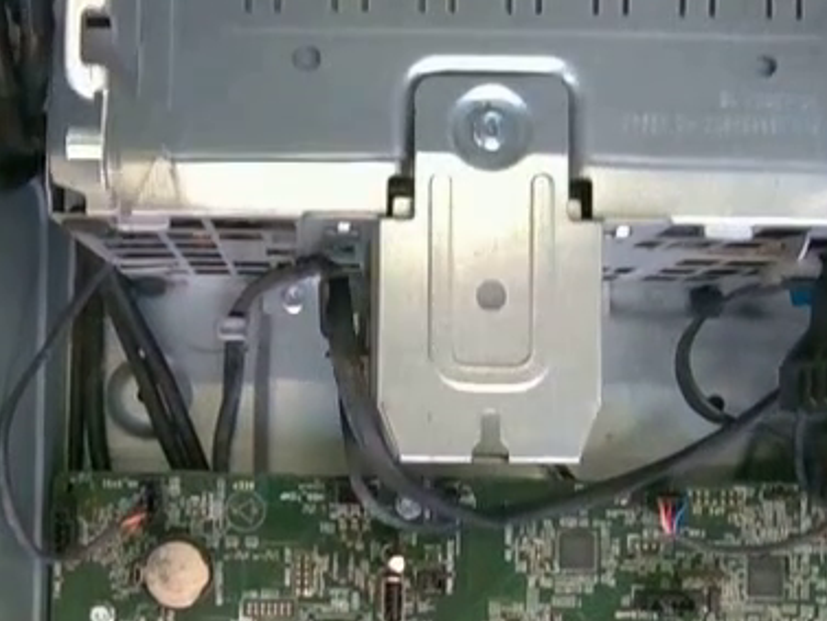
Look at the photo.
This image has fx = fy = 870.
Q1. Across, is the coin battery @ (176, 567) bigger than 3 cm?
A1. No.

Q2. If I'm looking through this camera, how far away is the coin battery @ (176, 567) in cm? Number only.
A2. 26.3

